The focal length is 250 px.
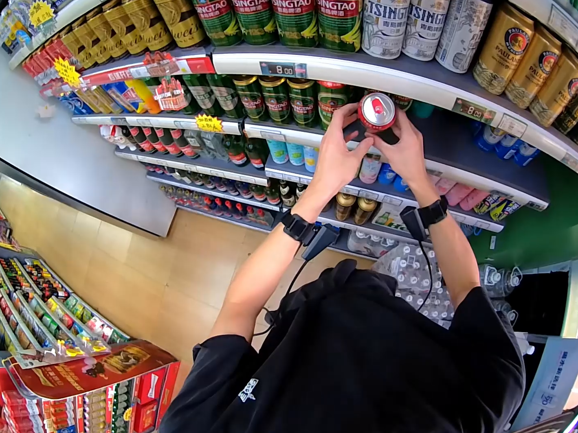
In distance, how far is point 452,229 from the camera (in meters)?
0.391

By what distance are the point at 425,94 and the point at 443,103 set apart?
1.30 inches

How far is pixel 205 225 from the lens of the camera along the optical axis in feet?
5.826

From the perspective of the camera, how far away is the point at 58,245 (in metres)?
1.827

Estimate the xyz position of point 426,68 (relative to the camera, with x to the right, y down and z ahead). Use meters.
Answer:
(0.226, -0.232, 0.308)

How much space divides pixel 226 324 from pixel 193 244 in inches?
60.88

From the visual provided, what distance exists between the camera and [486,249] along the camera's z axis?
931mm

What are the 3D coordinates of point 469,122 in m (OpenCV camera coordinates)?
(0.484, -0.239, 0.506)

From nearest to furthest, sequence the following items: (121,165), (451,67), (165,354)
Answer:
(451,67) < (121,165) < (165,354)

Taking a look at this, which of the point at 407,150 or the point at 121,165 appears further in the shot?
the point at 121,165

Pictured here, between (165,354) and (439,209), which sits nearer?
(439,209)

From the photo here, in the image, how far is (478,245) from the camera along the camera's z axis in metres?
0.996

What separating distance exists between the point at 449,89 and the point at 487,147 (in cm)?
30.9

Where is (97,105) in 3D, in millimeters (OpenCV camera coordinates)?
(-665, -384, 629)

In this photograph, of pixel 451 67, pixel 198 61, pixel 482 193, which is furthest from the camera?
pixel 482 193

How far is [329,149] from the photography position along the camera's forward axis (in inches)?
15.53

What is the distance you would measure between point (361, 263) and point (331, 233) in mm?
1333

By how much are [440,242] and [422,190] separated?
104 millimetres

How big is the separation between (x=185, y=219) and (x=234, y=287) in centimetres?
161.8

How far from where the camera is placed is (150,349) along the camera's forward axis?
139.0 centimetres

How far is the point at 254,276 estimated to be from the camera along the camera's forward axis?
1.309ft

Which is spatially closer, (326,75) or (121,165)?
(326,75)

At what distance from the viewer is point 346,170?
39.2 cm
